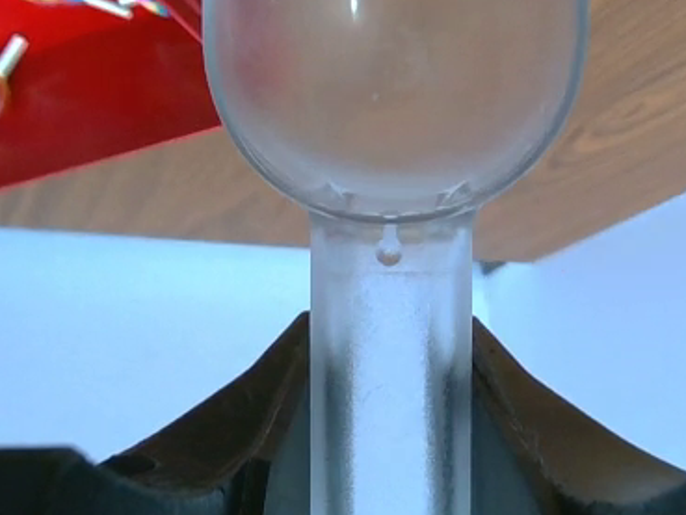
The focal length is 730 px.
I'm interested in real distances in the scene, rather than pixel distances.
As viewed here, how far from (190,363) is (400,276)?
0.471 m

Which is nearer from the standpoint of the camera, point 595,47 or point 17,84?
point 17,84

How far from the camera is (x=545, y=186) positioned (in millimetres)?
497

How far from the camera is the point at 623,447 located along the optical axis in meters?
0.077

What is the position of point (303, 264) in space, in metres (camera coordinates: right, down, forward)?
(-0.033, 0.006, 0.634)

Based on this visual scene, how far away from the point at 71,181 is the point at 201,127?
190mm

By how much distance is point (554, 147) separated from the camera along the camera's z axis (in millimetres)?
434

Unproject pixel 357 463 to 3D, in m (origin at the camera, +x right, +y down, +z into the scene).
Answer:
(0.002, 0.032, 0.115)

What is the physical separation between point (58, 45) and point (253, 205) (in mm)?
203

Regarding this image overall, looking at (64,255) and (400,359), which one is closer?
(400,359)

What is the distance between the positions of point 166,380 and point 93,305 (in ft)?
0.245

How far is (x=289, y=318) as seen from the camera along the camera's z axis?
2.012 feet

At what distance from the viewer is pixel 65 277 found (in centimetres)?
53.4

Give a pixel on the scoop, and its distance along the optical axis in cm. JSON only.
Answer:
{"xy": [395, 43], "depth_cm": 10.6}

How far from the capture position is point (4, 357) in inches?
19.73

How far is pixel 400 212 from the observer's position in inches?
4.42

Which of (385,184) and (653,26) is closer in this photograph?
(385,184)

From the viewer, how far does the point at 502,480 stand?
83 millimetres
